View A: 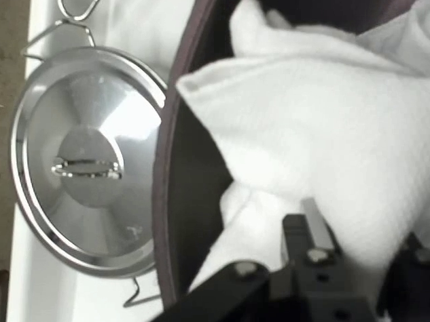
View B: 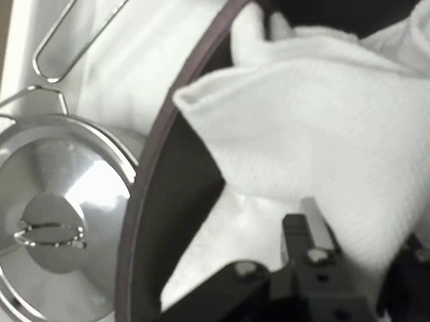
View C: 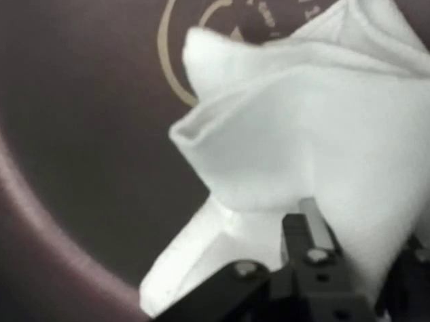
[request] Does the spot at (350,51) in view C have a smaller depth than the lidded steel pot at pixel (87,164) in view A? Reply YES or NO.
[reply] YES
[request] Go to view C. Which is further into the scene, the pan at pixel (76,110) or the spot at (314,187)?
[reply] The pan at pixel (76,110)
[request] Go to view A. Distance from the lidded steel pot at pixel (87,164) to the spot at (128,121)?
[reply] 31 mm
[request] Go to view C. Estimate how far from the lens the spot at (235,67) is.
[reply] 161 mm
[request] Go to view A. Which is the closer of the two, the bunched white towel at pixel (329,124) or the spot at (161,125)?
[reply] The bunched white towel at pixel (329,124)
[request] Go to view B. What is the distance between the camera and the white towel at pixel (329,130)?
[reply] 142 mm
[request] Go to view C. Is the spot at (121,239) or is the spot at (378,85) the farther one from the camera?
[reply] The spot at (121,239)
